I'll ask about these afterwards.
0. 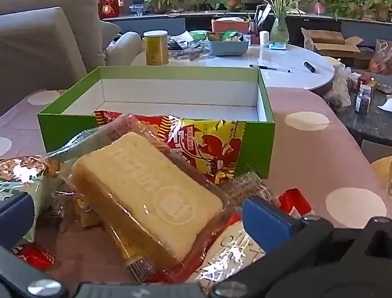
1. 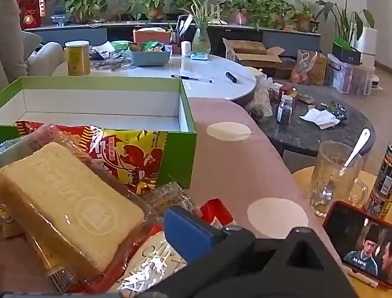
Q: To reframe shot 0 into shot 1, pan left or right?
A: right
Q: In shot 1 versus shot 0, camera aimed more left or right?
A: right
